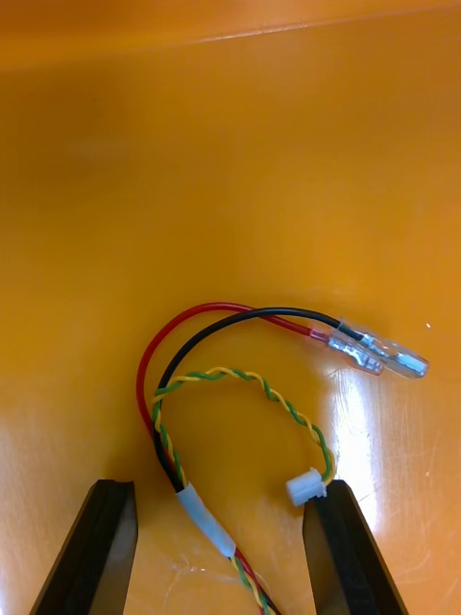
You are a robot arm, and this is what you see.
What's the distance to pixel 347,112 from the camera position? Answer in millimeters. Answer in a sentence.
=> Relative to the camera, pixel 347,112 sits at a depth of 90 mm.
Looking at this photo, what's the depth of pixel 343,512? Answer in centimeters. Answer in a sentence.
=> Relative to the camera, pixel 343,512 sits at a depth of 8.9 cm.
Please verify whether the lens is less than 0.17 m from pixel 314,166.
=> yes
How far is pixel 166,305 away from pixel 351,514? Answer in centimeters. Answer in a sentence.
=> The distance from pixel 166,305 to pixel 351,514 is 6.7 cm.
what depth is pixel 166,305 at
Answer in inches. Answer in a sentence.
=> Pixel 166,305 lies at roughly 3.8 in from the camera.
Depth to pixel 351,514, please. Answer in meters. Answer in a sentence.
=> From the viewpoint of this photo, pixel 351,514 is 0.089 m away.
